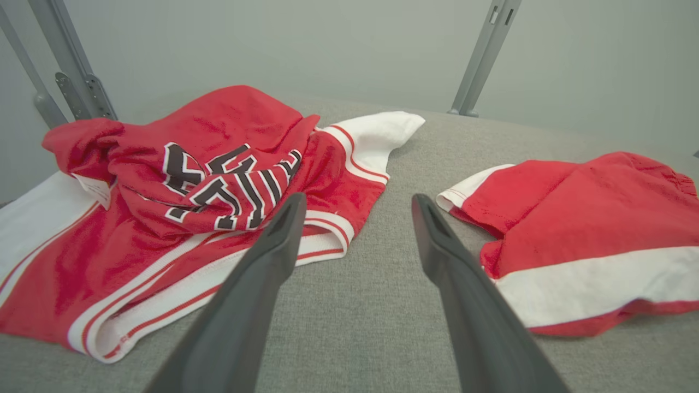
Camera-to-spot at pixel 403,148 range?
roughly 31.4 centimeters
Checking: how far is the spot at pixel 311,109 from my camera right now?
roughly 37.1 centimeters
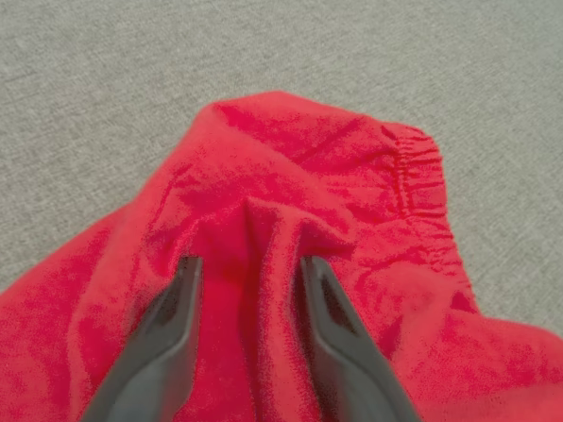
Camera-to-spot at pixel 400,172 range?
roughly 15.6 centimeters
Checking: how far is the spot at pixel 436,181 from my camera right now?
roughly 16.0 centimeters
